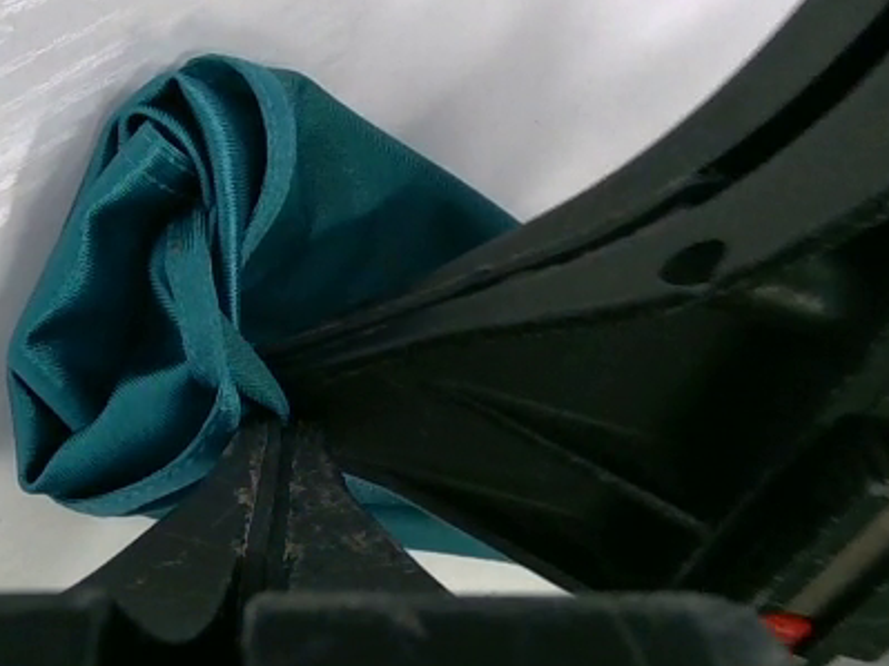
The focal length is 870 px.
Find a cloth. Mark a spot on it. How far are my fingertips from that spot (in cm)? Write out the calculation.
Where the fingertips would meet: pixel (283, 432), depth ~ 14.9 cm
Cloth: pixel (246, 212), depth ~ 14.3 cm
Ahead = object depth - fingertip depth = 14.3 - 14.9 = -0.6 cm
Right of the fingertips ~ -0.6 cm
Down from the fingertips ~ -3.7 cm
Distance = sqrt(ahead**2 + right**2 + down**2) = sqrt((-0.6)**2 + (-0.6)**2 + (-3.7)**2) = 3.8 cm
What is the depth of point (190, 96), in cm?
14.7
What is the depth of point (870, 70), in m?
0.113
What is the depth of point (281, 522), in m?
0.095
